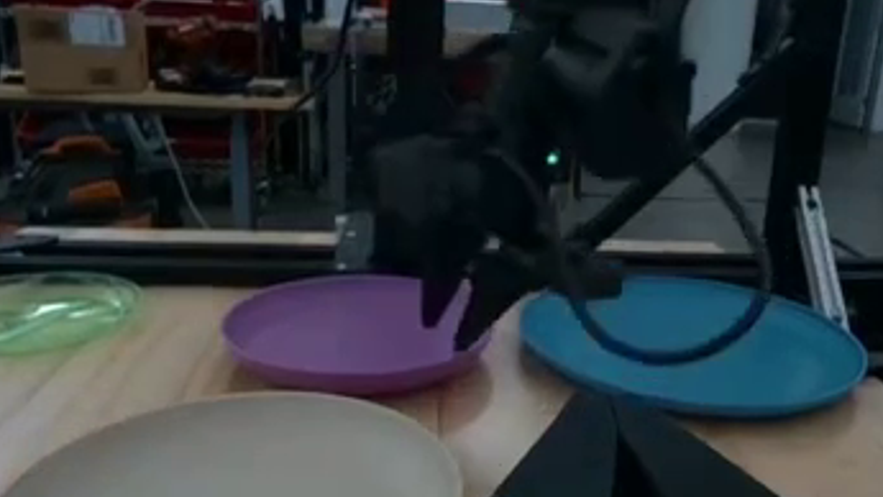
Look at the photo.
With columns numbered from the left edge, is the column shift that would bring the green plate located at <3, 316> to the centre positive or negative?
Answer:
positive
Should someone behind the camera, looking the same way, grab the cardboard box located at <83, 44> with their left or right hand to avoid reaching across their body?
Answer:
left
